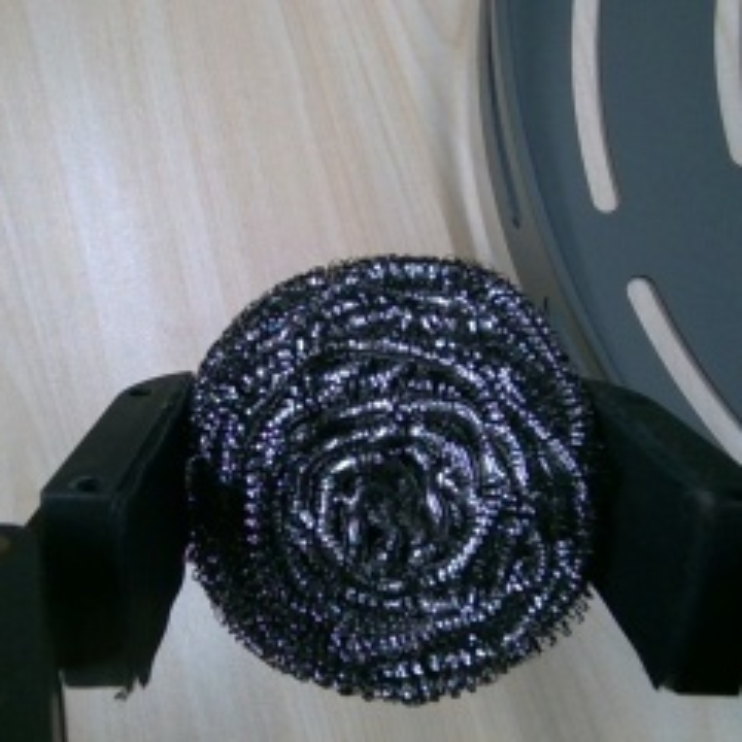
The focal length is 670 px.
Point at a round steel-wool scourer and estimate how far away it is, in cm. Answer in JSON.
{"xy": [391, 412], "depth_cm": 6.9}
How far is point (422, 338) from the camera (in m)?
0.07
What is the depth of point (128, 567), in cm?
6.6
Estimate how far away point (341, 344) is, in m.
0.07
